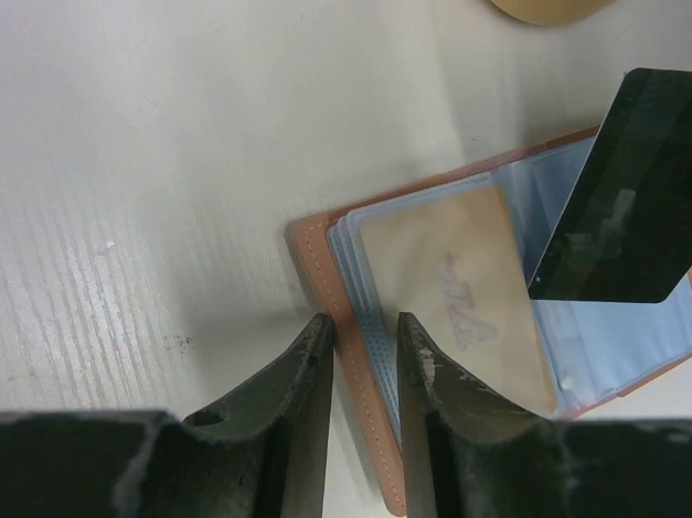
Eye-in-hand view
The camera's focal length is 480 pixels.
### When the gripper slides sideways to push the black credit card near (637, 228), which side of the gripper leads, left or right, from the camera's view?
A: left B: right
B

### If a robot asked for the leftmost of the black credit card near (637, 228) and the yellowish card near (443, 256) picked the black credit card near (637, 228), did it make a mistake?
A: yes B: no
A

